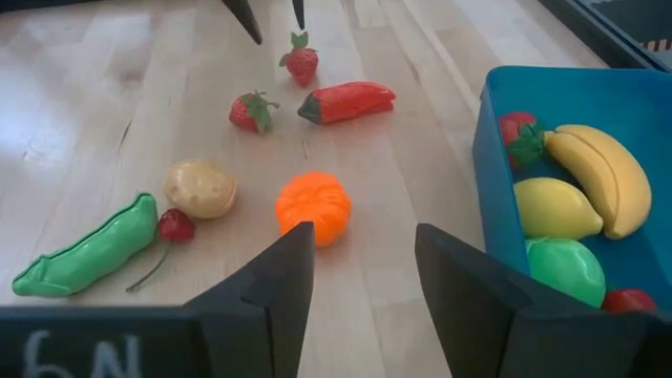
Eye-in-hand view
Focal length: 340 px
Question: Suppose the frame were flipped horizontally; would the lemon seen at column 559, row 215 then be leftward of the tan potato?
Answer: yes

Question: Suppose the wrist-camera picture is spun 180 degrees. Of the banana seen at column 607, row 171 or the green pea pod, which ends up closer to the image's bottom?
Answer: the banana

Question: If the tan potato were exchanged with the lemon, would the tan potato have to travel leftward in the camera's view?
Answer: no

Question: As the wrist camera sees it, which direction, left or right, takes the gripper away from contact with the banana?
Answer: left

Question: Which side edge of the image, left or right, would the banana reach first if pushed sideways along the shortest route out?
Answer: right

